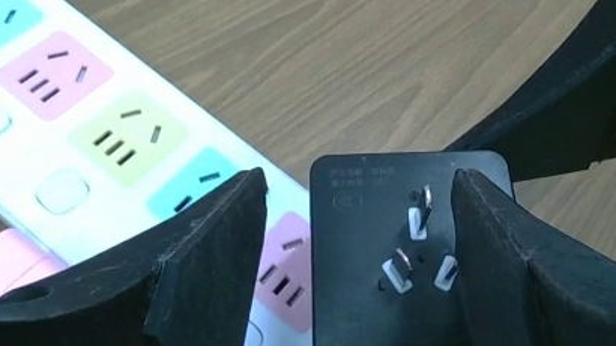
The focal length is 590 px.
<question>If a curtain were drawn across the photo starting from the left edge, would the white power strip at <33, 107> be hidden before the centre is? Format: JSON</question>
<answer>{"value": "yes"}</answer>
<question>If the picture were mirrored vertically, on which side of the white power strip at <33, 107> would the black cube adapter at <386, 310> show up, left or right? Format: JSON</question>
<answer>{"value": "right"}</answer>
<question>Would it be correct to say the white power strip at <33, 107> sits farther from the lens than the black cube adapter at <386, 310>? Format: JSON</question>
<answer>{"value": "yes"}</answer>
